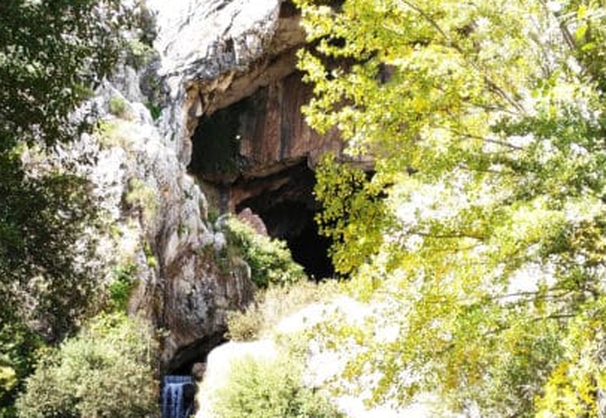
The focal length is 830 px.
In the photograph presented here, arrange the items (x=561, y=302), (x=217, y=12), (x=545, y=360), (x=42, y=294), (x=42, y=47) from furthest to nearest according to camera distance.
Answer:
1. (x=217, y=12)
2. (x=545, y=360)
3. (x=561, y=302)
4. (x=42, y=294)
5. (x=42, y=47)

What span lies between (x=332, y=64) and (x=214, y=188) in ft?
28.2

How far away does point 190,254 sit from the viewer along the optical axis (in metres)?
33.7

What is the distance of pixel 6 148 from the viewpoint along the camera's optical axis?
249 inches

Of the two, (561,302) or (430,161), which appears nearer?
(430,161)

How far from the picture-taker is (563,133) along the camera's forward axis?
7713mm

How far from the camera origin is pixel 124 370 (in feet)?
87.0

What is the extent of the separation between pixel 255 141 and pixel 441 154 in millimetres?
32150

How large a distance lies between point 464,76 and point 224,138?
3122 cm

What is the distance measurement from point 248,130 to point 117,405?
19.4 metres

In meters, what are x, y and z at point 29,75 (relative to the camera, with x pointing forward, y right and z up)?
(6.20, -2.09, 1.03)

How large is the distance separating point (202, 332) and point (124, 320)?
5353 millimetres

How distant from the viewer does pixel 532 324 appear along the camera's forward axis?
11.0 metres

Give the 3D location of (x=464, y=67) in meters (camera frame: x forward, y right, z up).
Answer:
(11.49, 2.14, 1.87)

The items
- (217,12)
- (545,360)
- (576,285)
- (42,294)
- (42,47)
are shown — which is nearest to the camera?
(42,47)

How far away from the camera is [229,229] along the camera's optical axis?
126ft

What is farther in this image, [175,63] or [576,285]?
[175,63]

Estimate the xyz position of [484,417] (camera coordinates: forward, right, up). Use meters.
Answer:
(17.67, 3.79, -4.39)

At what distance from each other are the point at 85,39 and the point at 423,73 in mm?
5615

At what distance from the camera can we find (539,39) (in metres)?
12.3

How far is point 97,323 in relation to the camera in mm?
28167

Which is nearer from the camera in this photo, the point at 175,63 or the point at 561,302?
the point at 561,302

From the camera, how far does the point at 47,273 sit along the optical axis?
7.10 m
